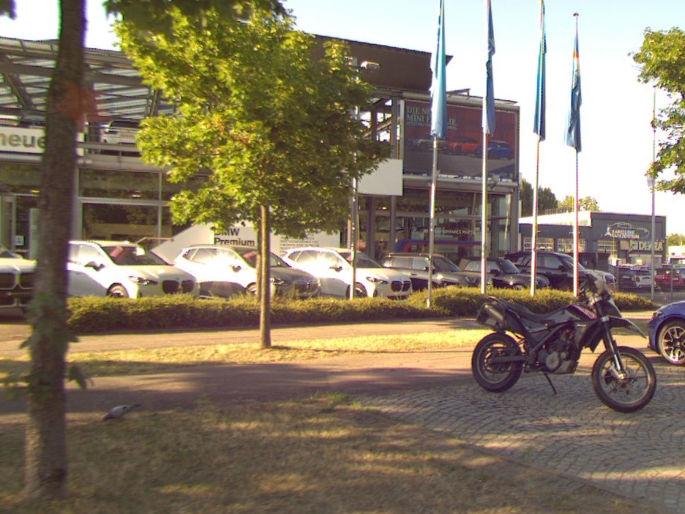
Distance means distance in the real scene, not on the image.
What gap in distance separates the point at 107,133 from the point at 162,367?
19.8 m

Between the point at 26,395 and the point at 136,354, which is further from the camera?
the point at 136,354

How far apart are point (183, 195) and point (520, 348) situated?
9309 mm

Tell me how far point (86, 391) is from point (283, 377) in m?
2.04

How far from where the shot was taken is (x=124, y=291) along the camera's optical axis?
53.8ft

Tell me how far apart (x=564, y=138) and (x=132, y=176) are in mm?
16276

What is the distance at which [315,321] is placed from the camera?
1512 centimetres

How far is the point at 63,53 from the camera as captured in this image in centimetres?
454

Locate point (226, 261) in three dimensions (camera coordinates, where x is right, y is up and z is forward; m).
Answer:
(-2.73, -0.10, 18.40)

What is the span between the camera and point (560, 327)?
7380 millimetres

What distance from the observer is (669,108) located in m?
18.9

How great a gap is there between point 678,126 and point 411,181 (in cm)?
1336

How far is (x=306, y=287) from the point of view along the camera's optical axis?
59.9 ft

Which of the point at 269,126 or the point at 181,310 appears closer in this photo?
the point at 269,126

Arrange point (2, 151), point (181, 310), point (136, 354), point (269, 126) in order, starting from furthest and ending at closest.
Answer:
point (2, 151), point (181, 310), point (136, 354), point (269, 126)

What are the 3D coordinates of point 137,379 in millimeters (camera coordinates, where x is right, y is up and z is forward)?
(-2214, -1310, 8536)

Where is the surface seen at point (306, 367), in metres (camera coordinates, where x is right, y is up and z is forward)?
(-0.42, -1.36, 9.48)

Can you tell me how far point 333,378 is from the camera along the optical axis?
28.3 feet

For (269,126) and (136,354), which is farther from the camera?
(136,354)

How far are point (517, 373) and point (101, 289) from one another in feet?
37.7

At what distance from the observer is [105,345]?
459 inches

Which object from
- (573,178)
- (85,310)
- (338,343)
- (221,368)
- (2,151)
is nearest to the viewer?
(221,368)

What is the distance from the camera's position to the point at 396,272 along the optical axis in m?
19.8
